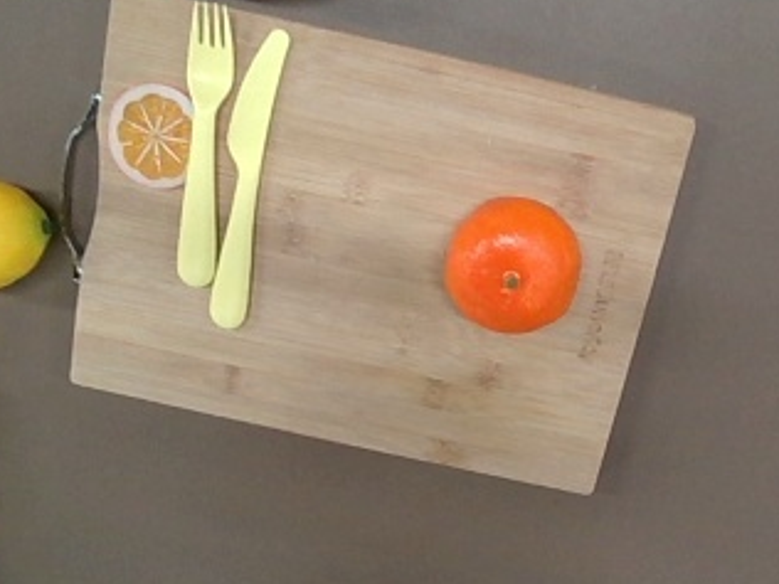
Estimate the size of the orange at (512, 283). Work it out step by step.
Real size ≈ 7.1 cm
Endpoints: (512, 198), (512, 331)
Size in the image = 331 − 198 = 133 px
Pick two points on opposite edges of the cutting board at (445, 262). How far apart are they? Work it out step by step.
Real size ≈ 32.3 cm
Endpoints: (100, 183), (645, 309)
Size in the image = √((645 − 100)² + (309 − 183)²) = 559 px
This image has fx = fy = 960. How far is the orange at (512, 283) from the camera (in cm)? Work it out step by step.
Depth = focal length × real size ÷ size in the image = 960 × 7.1 ÷ 133 = 51.2 cm
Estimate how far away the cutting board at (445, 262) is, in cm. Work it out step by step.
Depth = focal length × real size ÷ size in the image = 960 × 32.3 ÷ 559 = 55.5 cm
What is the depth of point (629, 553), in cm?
61.8
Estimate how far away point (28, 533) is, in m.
0.62
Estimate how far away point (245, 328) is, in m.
0.57
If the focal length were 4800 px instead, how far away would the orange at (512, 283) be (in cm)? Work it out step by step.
Depth = focal length × real size ÷ size in the image = 4800 × 7.1 ÷ 133 = 256.2 cm
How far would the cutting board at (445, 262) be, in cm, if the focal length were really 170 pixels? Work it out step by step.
Depth = focal length × real size ÷ size in the image = 170 × 32.3 ÷ 559 = 9.8 cm
